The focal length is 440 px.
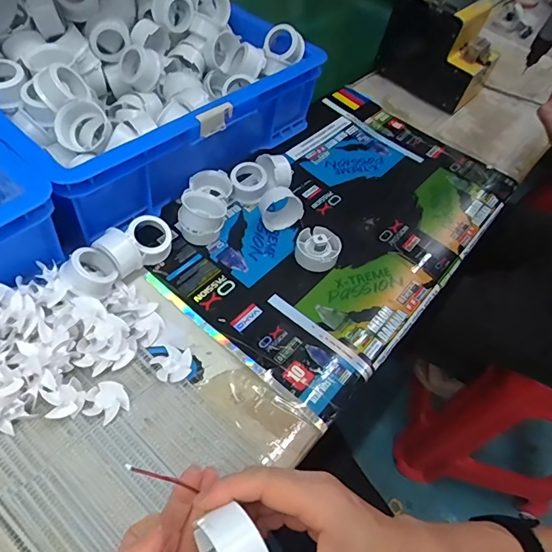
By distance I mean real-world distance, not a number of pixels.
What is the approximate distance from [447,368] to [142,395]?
2.139 ft

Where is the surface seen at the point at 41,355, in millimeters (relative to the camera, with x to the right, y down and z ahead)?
(-208, 70, 389)

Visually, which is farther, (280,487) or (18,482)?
(18,482)

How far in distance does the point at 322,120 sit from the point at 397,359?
0.608 m

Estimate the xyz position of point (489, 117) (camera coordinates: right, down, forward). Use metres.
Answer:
(0.380, -0.283, 0.779)

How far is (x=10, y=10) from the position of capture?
485mm

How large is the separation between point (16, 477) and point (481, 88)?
931mm

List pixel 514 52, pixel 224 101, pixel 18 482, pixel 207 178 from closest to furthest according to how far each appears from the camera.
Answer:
pixel 18 482
pixel 224 101
pixel 207 178
pixel 514 52

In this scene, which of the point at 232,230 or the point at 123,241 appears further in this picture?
the point at 232,230

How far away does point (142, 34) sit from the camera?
0.570m

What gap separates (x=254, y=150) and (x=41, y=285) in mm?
347

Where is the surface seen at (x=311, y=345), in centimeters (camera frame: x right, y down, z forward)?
(3.8, 7.4, 46.7)

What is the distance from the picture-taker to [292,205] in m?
0.554

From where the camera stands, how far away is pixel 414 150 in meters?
0.699

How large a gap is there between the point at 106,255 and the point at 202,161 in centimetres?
21.2

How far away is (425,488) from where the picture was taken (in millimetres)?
1075

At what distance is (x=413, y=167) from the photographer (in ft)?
2.276

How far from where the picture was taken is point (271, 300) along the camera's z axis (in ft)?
1.645

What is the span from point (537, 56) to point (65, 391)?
950mm

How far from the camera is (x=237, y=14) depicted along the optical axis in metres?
0.656

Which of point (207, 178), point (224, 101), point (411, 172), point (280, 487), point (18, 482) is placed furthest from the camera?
point (411, 172)

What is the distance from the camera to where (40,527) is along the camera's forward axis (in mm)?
341

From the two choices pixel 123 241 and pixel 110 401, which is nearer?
pixel 110 401
